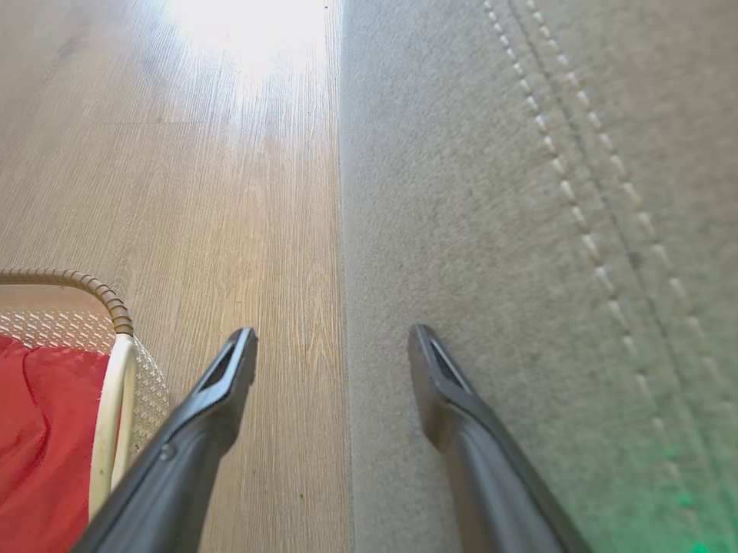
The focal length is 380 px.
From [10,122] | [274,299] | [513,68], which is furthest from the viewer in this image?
[10,122]

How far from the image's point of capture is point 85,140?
0.54 m

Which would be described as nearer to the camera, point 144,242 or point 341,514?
point 341,514

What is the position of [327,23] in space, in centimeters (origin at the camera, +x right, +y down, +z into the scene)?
(-7.8, -47.6, 70.7)

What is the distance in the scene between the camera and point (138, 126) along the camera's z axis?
55.3cm

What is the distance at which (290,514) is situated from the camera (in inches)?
12.91

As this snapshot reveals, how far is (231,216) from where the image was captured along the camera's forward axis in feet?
1.58

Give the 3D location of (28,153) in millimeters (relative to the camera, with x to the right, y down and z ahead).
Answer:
(-517, -189, 521)

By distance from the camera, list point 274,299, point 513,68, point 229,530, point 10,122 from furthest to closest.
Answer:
point 10,122, point 274,299, point 229,530, point 513,68

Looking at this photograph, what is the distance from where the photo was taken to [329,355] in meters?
0.40

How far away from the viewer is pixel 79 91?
0.59 metres

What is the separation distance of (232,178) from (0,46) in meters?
0.65

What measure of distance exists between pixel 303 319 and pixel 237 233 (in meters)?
0.15

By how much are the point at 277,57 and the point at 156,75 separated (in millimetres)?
212

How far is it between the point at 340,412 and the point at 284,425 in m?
0.06

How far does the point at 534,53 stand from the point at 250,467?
36.9cm

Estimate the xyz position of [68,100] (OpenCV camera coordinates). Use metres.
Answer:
(-0.502, -0.295, 0.579)

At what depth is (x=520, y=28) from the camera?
10.9 centimetres

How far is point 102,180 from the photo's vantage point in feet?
1.63

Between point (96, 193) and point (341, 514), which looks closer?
point (341, 514)

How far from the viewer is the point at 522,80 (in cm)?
10.3

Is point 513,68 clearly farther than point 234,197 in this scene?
No

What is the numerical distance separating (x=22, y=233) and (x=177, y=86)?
332mm
